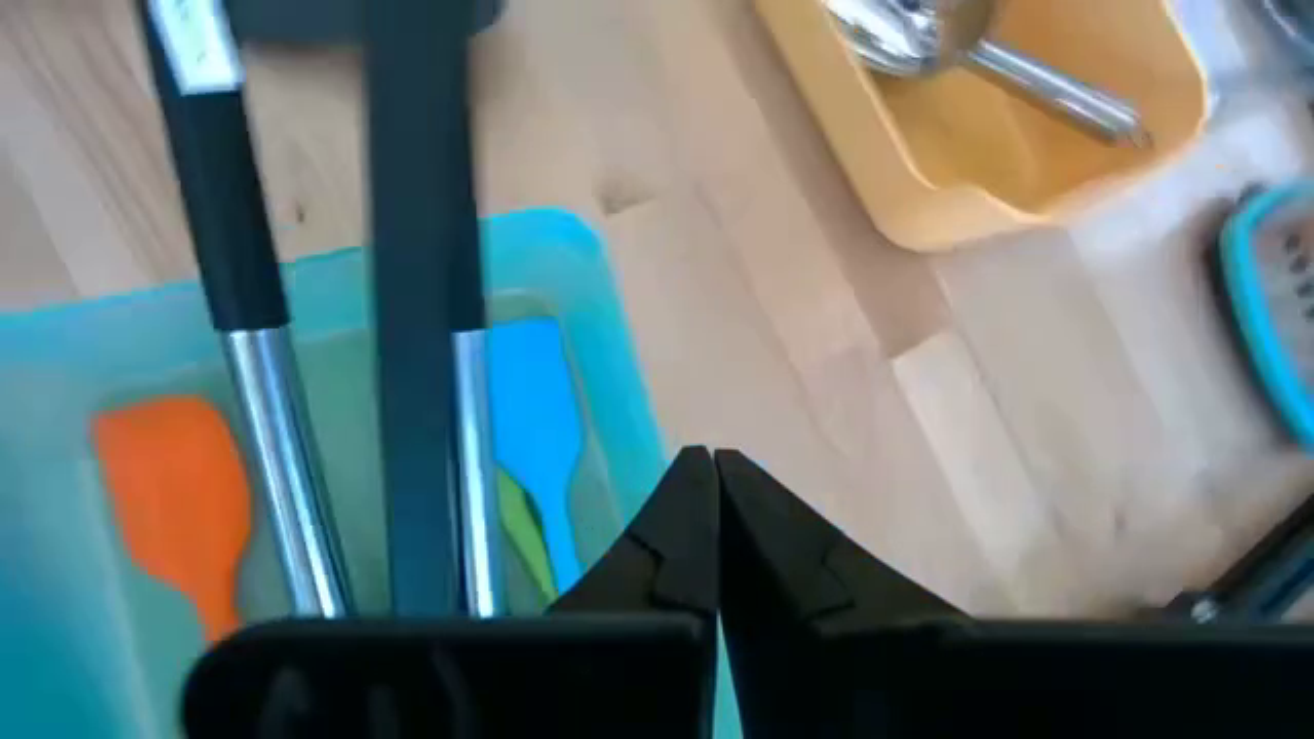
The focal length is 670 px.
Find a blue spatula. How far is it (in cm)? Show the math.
Position in the image: (530, 386)
Edges: (525, 321), (554, 584)
Span in pixels = sqrt((554 - 525)^2 + (584 - 321)^2) = 265 px
Real span: about 10.1 cm
Distance from the camera = focal length * real span / span in pixels = 670 * 10.1 / 265 = 25.5 cm
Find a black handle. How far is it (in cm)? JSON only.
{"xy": [216, 171], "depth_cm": 16.6}
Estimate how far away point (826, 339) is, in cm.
30.5
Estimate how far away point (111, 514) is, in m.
0.218
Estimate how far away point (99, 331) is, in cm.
22.5
